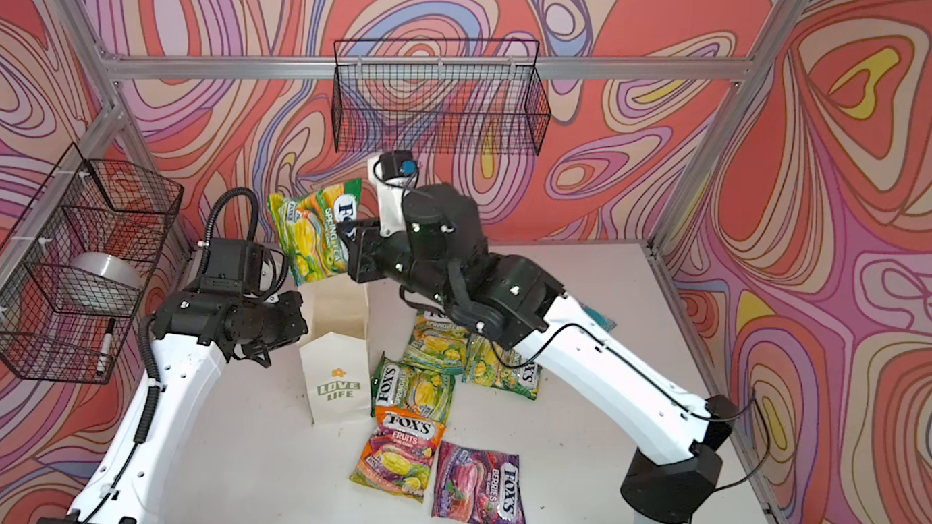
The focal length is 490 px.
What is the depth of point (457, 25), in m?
0.903
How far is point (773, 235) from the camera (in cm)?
88.8
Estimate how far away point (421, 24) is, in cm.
89.5
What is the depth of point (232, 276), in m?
0.575
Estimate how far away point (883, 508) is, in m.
0.687
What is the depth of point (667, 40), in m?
0.922
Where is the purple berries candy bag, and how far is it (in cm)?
(476, 487), 82.7 cm
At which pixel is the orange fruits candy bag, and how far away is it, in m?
(398, 454), 0.859 m
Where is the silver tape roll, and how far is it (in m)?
(104, 265), 0.752 m
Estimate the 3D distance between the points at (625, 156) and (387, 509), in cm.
89.9
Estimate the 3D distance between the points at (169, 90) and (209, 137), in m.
0.118
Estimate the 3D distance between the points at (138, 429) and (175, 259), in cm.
90.4
